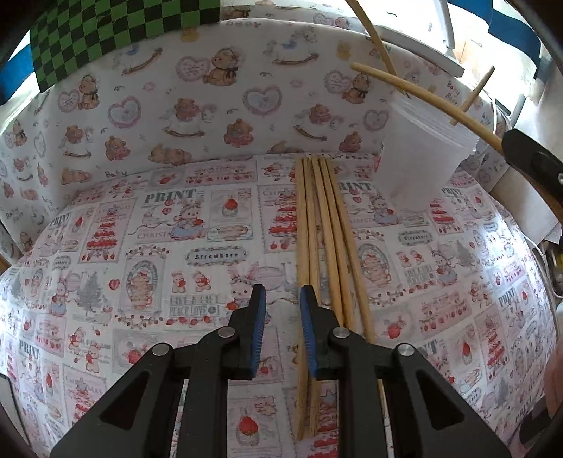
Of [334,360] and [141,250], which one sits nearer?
[334,360]

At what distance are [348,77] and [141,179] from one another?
0.238 m

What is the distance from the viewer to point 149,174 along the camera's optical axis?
0.654 ft

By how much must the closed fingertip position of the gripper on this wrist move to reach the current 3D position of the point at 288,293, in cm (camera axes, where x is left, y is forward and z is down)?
(-0.5, 0.9, 0.4)

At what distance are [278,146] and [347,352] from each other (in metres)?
0.211

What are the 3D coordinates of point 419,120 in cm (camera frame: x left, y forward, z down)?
(-10.7, 12.4, -8.8)

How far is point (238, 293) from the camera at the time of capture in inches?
5.38

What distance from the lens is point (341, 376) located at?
0.208 ft

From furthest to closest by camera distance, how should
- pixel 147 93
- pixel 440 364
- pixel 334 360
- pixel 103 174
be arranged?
pixel 103 174 → pixel 147 93 → pixel 440 364 → pixel 334 360

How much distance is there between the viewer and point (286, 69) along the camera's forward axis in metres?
0.151

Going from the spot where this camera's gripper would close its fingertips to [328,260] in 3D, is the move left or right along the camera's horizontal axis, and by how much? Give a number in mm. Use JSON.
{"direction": "right", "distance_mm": 35}

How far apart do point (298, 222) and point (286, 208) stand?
1.9 centimetres

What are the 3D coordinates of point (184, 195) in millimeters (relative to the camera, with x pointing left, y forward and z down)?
(88, 185, -37)

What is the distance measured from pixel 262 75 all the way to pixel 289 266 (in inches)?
6.46

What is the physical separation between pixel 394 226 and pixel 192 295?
0.179 m

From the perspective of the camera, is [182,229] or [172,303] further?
[182,229]

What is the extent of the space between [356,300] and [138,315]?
0.152m

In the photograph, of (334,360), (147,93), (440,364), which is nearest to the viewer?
(334,360)

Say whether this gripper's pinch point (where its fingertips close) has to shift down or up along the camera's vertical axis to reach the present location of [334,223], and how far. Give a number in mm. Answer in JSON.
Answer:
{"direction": "up", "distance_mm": 44}

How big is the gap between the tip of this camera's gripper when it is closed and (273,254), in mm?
33

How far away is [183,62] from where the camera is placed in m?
0.122

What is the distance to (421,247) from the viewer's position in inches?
6.68

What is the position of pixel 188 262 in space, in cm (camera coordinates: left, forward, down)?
(6.6, 14.7, 2.0)

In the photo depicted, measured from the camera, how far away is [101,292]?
12.2cm

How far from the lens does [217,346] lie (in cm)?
6.9

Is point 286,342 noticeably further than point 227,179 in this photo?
No

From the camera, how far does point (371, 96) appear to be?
18.2cm
